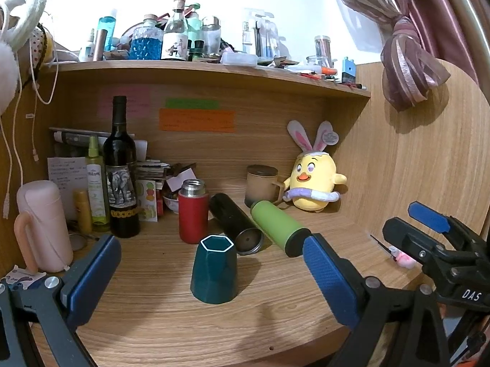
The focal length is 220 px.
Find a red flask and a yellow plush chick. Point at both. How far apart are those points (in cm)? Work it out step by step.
Red flask: pixel (193, 197), depth ≈ 41.7 cm
Yellow plush chick: pixel (311, 182), depth ≈ 57.3 cm
Gap across the image ≈ 31.4 cm
Depth gap = 57.3 − 41.7 = 15.6 cm
Straight-line distance = √(gap across the image² + depth gap²) = √(31.4² + 15.6²) = 35.1 cm
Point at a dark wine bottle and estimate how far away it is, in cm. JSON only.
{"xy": [119, 155], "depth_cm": 39.8}
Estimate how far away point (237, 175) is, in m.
0.67
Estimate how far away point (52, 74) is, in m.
0.31
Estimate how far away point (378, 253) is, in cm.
37.7
